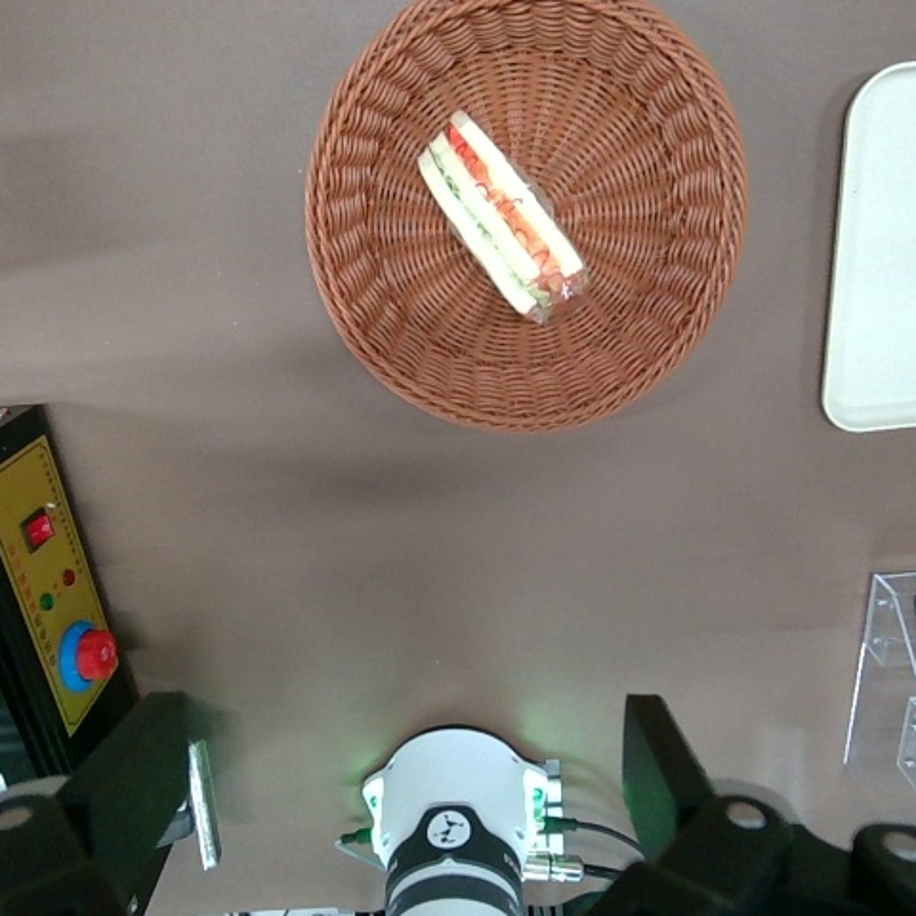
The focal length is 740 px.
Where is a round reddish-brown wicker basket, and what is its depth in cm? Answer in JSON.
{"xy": [405, 344], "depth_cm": 55.2}
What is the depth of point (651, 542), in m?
0.652
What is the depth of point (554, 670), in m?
0.710
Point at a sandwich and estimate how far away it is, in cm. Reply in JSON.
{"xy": [504, 216], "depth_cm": 45.0}
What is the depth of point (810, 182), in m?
0.530
